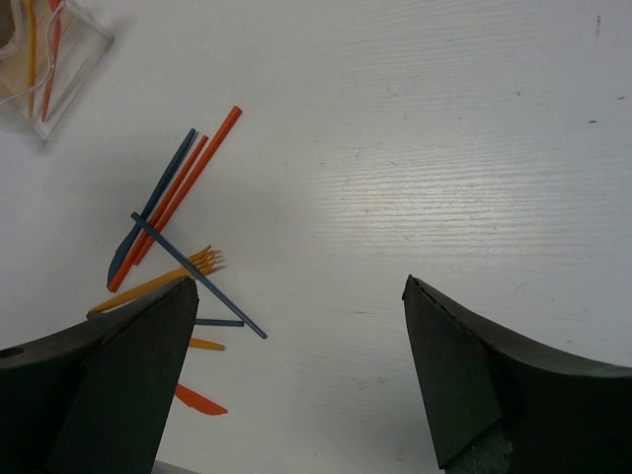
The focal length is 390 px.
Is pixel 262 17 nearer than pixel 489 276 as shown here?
No

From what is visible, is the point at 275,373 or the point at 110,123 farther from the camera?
the point at 110,123

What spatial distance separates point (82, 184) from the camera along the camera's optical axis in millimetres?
434

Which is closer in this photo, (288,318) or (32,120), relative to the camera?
(288,318)

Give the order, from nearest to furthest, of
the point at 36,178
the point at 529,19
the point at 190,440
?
the point at 529,19 → the point at 190,440 → the point at 36,178

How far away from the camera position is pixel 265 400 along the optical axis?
326mm

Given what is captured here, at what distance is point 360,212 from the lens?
0.313m

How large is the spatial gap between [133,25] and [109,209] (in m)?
0.212

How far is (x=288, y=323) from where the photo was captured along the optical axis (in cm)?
32.5

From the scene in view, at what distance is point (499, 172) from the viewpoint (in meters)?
0.278

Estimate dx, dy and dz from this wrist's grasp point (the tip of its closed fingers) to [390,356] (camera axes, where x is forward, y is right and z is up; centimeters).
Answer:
(14.3, 6.2, -7.0)

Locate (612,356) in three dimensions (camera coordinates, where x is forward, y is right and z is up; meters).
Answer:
(0.242, 0.188, -0.072)

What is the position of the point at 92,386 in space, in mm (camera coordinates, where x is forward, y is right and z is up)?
(80, -47, -30)

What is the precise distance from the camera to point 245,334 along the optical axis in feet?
1.114

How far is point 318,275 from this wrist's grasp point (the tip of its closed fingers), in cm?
17.1

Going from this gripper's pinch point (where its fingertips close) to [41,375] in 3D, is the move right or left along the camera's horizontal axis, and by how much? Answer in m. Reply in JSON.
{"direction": "left", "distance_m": 0.040}

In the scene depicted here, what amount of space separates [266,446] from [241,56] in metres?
0.357

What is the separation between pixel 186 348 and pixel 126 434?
0.044 metres

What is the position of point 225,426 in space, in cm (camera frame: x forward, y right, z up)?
(33.8, -8.0, -16.1)

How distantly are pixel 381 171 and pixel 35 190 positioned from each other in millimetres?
423

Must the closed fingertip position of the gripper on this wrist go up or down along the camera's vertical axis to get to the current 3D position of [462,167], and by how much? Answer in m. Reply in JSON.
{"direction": "up", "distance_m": 0.073}

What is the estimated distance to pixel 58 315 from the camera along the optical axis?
0.428m

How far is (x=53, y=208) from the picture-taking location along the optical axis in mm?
449

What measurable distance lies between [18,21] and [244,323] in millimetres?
431

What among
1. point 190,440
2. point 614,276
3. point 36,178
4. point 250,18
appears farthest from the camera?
point 36,178

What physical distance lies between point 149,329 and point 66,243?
40.4cm

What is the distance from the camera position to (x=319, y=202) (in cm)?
32.7
